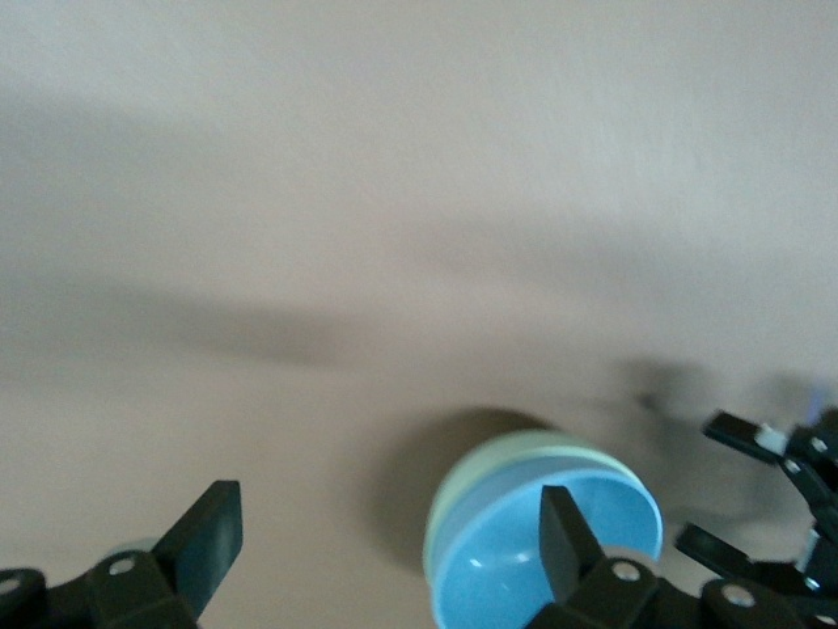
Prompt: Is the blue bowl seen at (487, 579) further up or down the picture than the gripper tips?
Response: Down

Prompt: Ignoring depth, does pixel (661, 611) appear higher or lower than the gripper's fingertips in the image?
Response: Lower

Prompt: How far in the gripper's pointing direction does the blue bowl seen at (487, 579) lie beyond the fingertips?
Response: 12.4 cm

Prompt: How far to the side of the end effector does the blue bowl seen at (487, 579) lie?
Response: Right by 4.8 cm

